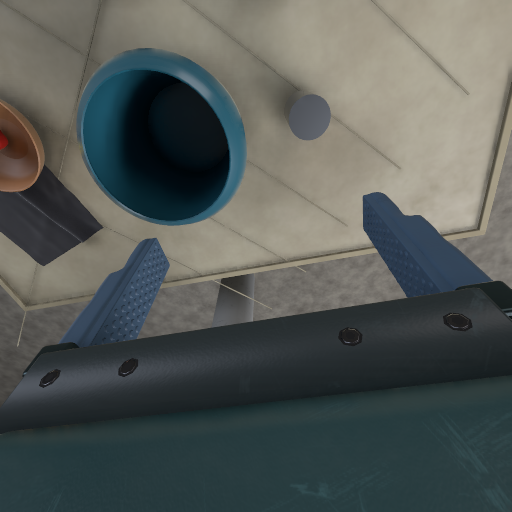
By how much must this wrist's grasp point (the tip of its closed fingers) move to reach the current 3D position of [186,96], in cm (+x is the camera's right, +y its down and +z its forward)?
(-11.3, -24.4, 29.6)

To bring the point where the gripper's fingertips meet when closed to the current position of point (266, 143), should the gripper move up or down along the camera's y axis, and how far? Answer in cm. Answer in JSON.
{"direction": "up", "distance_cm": 18.4}

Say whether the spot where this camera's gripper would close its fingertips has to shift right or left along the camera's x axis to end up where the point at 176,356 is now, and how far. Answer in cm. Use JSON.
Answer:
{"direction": "left", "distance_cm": 2.0}

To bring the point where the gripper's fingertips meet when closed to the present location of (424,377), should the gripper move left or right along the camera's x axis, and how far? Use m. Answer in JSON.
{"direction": "right", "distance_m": 0.028}

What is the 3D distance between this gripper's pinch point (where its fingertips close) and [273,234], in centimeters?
43.8

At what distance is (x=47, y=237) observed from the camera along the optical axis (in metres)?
0.600

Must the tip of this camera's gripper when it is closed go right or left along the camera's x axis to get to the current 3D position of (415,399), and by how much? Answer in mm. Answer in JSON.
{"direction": "right", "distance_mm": 24}

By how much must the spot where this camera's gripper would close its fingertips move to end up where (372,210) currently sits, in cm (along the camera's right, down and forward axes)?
(5.2, -0.8, -2.5)

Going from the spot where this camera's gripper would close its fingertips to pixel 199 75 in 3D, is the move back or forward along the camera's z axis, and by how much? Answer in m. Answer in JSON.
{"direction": "forward", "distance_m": 0.145}

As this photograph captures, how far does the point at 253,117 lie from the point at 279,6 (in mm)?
145

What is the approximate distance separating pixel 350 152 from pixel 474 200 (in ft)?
0.881

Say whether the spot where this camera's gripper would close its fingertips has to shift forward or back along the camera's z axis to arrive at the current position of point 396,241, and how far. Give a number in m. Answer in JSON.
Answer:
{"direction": "back", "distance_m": 0.048}

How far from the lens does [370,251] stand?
596mm

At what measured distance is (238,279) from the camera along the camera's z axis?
2.906ft

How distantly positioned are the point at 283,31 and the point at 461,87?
289 mm

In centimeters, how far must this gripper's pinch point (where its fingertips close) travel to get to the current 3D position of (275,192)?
40.2

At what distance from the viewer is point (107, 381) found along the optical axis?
0.205 ft

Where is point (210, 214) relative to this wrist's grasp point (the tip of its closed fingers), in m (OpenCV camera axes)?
(-0.063, -0.044, 0.226)

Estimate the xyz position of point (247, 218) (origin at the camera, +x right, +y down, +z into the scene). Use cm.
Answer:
(-1.7, -7.6, 56.8)

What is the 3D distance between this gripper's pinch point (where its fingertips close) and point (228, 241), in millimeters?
451
